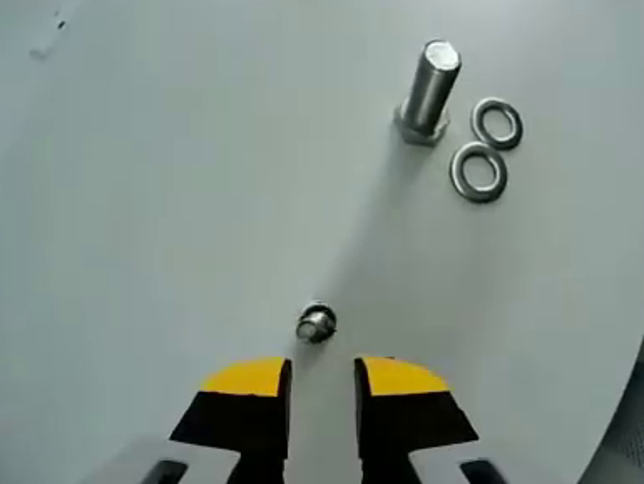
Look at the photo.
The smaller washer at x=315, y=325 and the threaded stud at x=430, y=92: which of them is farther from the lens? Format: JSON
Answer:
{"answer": "smaller washer"}
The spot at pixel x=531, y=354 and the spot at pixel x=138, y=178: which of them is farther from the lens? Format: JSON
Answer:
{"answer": "spot at pixel x=138, y=178"}
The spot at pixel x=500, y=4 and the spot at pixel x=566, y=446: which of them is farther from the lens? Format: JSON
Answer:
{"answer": "spot at pixel x=500, y=4"}
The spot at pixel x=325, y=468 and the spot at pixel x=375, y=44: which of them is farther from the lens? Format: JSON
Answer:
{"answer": "spot at pixel x=375, y=44"}
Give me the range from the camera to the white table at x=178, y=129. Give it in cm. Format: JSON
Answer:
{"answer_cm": 20.9}
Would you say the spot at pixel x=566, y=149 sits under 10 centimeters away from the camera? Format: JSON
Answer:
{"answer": false}
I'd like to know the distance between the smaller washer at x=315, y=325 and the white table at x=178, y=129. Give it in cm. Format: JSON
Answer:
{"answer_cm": 14.9}
